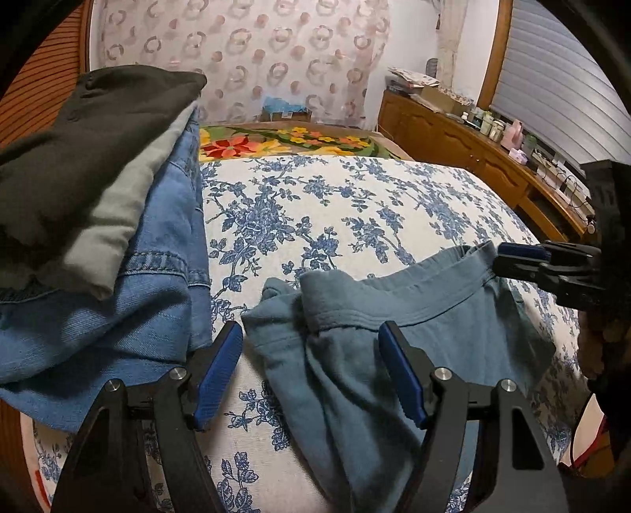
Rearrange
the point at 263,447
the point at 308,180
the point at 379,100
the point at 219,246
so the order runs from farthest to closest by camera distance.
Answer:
the point at 379,100
the point at 308,180
the point at 219,246
the point at 263,447

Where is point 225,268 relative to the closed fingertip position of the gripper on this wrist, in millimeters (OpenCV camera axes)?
(-64, -33, 52)

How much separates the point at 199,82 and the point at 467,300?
0.304m

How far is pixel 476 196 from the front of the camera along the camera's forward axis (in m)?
0.347

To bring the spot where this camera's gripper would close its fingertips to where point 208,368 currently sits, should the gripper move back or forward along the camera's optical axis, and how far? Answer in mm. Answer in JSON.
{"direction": "back", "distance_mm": 52}

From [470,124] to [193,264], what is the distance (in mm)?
2044

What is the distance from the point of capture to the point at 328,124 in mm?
1902

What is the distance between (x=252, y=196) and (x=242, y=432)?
8.52 inches

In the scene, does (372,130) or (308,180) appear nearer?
(308,180)

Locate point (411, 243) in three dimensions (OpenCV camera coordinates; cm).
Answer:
(10.4, -2.3, 23.2)

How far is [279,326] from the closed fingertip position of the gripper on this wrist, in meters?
0.016

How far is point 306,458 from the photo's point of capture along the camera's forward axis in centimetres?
9.7

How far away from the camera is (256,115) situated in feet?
5.600

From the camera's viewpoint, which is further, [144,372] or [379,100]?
[379,100]

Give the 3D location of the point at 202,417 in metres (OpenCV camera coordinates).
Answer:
(-0.034, 0.049, 0.062)

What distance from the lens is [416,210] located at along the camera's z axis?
27.3cm

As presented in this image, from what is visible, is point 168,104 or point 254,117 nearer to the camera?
point 168,104

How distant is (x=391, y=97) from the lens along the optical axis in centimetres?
174.2

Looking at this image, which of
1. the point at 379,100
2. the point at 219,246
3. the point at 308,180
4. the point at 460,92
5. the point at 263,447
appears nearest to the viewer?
the point at 263,447

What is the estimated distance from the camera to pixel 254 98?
1588mm

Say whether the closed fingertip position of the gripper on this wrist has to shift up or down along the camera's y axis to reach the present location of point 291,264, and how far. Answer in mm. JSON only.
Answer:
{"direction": "up", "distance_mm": 36}

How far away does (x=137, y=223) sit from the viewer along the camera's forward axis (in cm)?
9.1

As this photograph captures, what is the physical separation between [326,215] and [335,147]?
0.987 meters

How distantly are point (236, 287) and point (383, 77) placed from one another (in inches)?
95.33

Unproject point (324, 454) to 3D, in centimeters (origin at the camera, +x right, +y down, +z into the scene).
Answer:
(0.8, 9.3, 9.4)

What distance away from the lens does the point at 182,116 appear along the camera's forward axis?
5.64 inches

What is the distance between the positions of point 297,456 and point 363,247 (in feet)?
0.576
